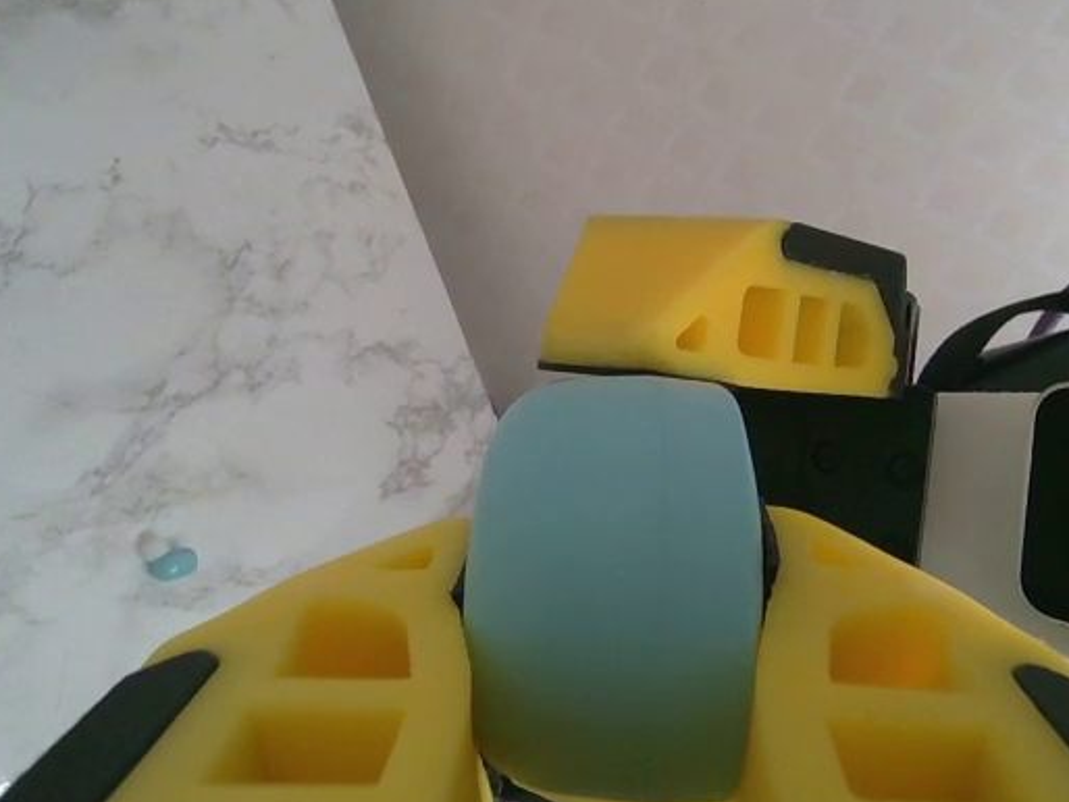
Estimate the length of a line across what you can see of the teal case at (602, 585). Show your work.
Real size ≈ 2.6 cm
Edge pixels: (467, 569), (765, 606)
Size in the image = √((765 - 467)² + (606 - 569)²) = 300 px
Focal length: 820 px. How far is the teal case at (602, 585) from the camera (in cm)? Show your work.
Distance from the camera = focal length × real size / size in the image = 820 × 2.6 / 300 = 7.1 cm
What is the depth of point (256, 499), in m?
0.47
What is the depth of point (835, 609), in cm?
7.3
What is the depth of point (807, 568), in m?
0.08
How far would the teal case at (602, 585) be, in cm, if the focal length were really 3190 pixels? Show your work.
Distance from the camera = focal length × real size / size in the image = 3190 × 2.6 / 300 = 27.6 cm
